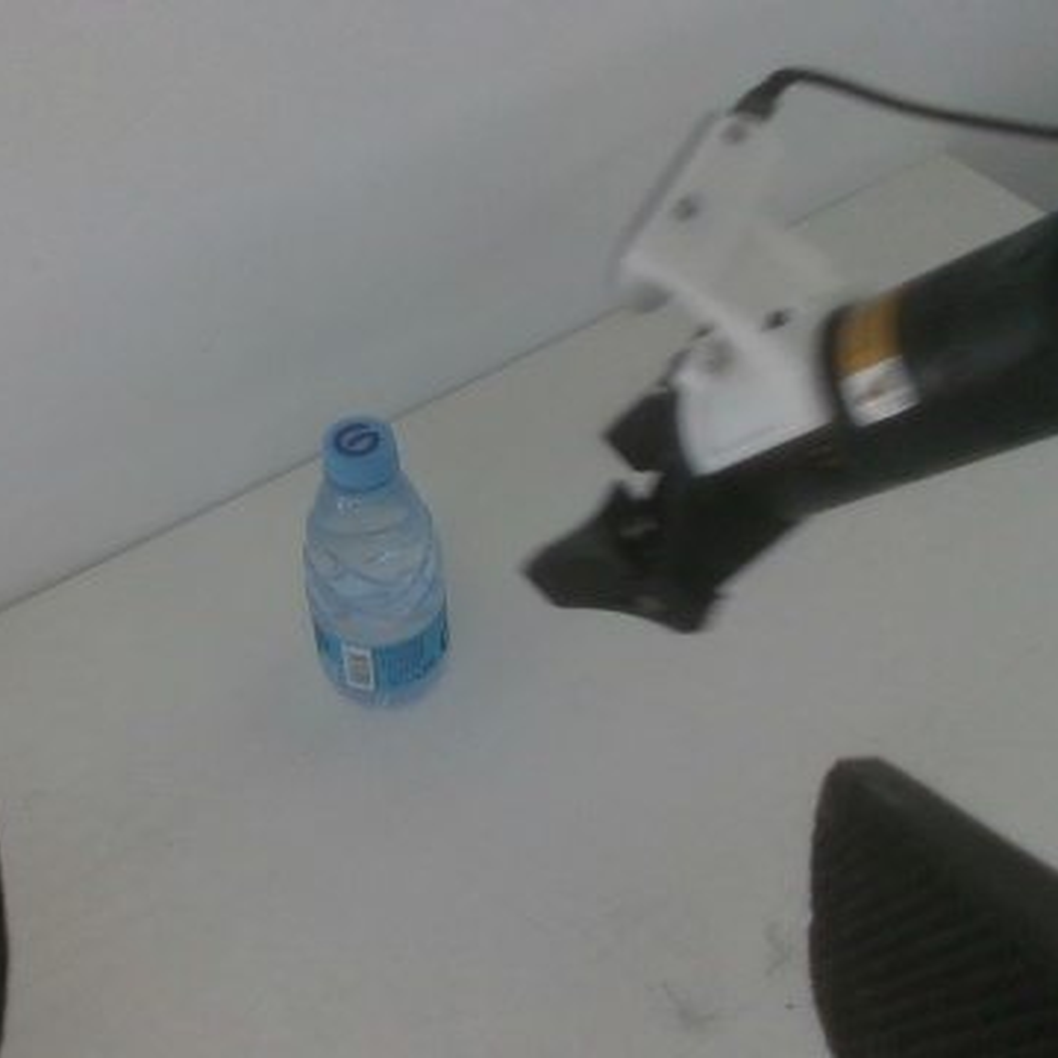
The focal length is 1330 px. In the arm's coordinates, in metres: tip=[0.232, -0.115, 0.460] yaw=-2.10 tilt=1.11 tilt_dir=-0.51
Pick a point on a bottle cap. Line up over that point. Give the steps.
Bottle cap: at (357, 442)
Going straight down, the gripper lands: below the picture
Offset right in the picture ≈ -0.024 m
Offset up in the picture ≈ 0.340 m
Picture right, in the arm's axes = (cos(yaw), sin(yaw)) = (cos(-2.10), sin(-2.10)) = (-0.505, -0.863)
Picture up, in the arm's axes = (-sin(yaw), cos(yaw)) = (0.863, -0.505)
Move = offset right × picture right + offset up × picture up = -0.024 × (-0.505, -0.863) + 0.340 × (0.863, -0.505) = (0.306, -0.151) m
Goal = tip + move = (0.232, -0.115) + (0.306, -0.151) = (0.538, -0.266) m
Length of the move = √(0.306² + (-0.151)²) = 0.341 m
Lined up before the move (within 0.02 m)? 0.341 ≥ 0.02, so no
